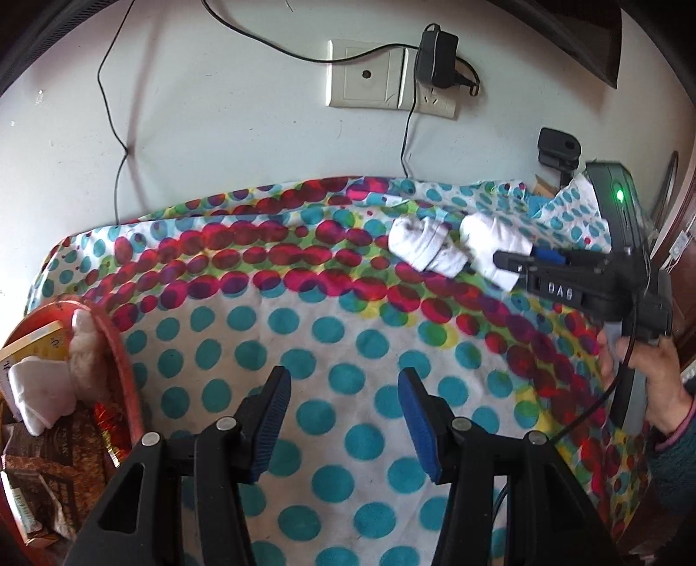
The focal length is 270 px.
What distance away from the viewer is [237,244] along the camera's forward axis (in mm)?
257

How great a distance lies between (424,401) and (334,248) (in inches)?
7.59

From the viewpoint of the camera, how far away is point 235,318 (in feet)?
0.658

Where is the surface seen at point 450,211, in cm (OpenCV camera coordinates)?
(14.2, -11.8, 32.0)

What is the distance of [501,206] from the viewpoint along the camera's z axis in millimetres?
357

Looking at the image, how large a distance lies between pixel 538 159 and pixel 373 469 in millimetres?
551

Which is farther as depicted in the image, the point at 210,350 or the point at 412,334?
the point at 412,334

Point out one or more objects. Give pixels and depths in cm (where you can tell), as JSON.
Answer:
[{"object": "red basin", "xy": [124, 361], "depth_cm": 12.5}, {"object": "white sock roll", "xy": [39, 396]}, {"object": "smaller roll", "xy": [426, 245], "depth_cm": 22.6}]

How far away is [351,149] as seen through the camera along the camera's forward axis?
29.5 cm

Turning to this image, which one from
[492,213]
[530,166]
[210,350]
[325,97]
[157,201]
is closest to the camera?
[210,350]

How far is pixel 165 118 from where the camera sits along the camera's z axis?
194mm

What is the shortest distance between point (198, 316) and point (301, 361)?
0.097 m

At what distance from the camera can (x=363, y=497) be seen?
0.125 m

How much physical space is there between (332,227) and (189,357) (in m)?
0.187

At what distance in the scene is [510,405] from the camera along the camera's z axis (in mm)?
163

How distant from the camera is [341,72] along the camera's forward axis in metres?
0.209

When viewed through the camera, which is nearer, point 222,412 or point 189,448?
point 189,448

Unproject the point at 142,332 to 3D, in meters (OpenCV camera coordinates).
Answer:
(-0.174, 0.028, 0.182)
